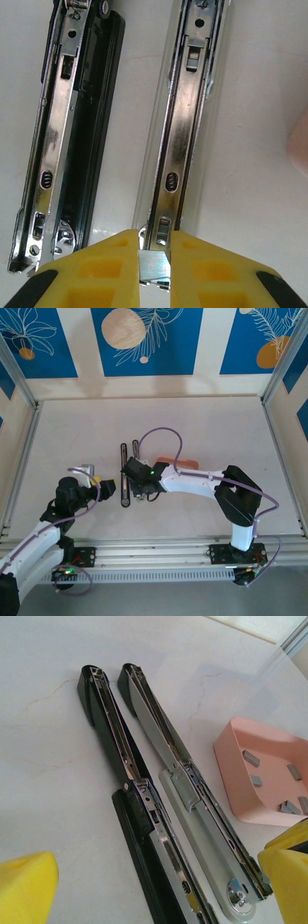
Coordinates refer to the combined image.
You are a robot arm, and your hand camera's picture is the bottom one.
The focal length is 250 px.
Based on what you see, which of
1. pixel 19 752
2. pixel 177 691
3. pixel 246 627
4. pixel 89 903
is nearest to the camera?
pixel 89 903

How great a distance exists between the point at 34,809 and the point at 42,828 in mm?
16

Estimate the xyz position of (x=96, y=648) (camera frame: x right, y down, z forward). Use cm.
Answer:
(-7.5, -15.8, 32.8)

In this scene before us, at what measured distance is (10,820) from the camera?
17.6cm

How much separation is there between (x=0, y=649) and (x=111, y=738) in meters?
0.15

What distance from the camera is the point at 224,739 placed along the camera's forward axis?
0.30 m

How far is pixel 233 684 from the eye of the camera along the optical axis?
459 millimetres

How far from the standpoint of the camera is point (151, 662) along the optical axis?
371 millimetres

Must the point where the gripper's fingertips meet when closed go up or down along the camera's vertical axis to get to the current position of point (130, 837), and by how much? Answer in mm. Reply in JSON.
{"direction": "down", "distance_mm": 19}

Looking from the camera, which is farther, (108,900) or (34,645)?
(34,645)

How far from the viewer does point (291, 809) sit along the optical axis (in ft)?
1.05

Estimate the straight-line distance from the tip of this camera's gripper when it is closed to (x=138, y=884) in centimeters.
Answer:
11.2

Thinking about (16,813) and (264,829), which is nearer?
(16,813)

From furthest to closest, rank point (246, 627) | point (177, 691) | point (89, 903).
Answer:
1. point (246, 627)
2. point (177, 691)
3. point (89, 903)

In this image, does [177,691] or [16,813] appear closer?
[16,813]

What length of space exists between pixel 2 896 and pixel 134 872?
0.14 m

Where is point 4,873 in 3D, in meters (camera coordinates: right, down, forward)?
(-0.044, 0.030, 0.074)

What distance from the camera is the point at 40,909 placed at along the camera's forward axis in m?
0.08

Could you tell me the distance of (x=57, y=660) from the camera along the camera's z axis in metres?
0.28

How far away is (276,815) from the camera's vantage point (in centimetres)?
25.1

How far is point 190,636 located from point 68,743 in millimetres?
386

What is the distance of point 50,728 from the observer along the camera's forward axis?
9.11 inches

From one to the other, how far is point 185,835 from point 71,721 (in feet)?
0.51

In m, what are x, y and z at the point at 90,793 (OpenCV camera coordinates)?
(-0.054, 0.020, 0.214)

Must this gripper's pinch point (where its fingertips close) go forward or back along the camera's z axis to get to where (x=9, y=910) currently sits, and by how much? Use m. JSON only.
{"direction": "back", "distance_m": 0.026}

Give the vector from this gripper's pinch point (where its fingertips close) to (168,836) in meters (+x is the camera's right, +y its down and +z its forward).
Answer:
(0.007, 0.016, 0.099)
